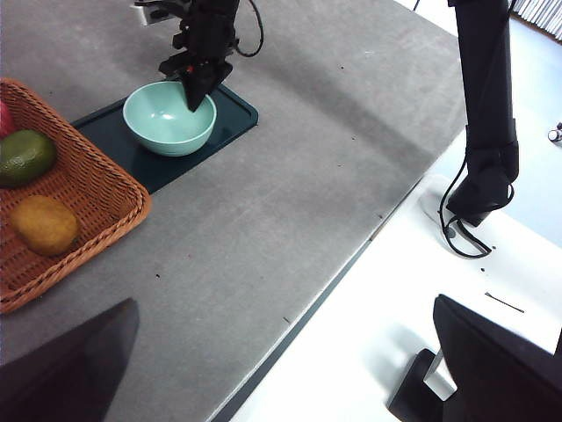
[request] is the wicker basket seen at x=97, y=188 too far away for the fingertips if they can only reach 30 centimetres? Reply YES or NO.
[reply] YES
[request] For the gripper to distance itself from the brownish-orange fruit, does it need to move left or right?
[reply] right
